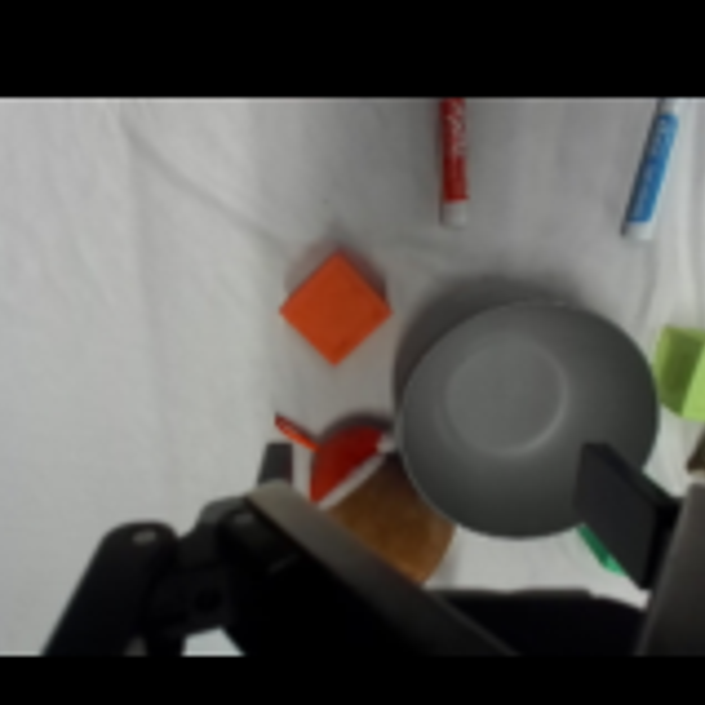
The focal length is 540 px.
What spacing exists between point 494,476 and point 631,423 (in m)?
0.109

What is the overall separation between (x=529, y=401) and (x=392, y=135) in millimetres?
228

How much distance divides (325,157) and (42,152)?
0.207m

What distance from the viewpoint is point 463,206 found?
0.391 m

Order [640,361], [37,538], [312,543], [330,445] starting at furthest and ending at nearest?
[37,538]
[330,445]
[640,361]
[312,543]

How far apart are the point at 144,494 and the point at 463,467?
274mm

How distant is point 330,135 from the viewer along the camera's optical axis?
388mm

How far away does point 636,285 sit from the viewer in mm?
413

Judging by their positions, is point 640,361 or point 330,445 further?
point 330,445

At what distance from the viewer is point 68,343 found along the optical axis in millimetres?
424

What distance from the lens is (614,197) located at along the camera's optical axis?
1.306ft

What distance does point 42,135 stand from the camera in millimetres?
387

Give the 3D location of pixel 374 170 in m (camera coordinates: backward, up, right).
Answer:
(-0.393, 0.130, 0.015)

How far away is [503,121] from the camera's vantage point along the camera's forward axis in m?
0.386

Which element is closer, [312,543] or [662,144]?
[312,543]

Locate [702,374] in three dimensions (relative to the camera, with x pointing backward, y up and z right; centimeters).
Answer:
(-38.2, -1.6, 24.2)

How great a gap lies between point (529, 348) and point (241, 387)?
23.0 cm

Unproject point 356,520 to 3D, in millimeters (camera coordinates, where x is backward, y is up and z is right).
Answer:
(-384, -123, 3)

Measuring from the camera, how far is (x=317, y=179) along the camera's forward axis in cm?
39.5

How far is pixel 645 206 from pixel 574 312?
92 mm

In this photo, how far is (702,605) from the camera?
3.03 inches

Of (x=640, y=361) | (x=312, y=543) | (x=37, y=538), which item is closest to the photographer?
(x=312, y=543)

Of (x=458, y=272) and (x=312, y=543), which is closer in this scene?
(x=312, y=543)
